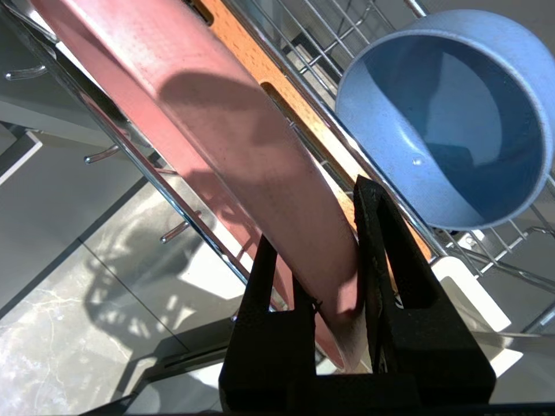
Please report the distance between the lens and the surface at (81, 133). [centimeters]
It's about 47.1 centimeters away.
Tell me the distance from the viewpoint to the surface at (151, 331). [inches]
Maybe 33.9 inches.
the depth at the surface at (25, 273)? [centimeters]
That's 71.3 centimeters.
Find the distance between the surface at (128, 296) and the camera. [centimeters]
86.6 centimeters or so.
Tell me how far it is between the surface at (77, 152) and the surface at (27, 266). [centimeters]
Close to 32.0 centimeters.
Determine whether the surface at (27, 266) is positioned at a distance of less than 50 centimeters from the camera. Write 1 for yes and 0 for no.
0
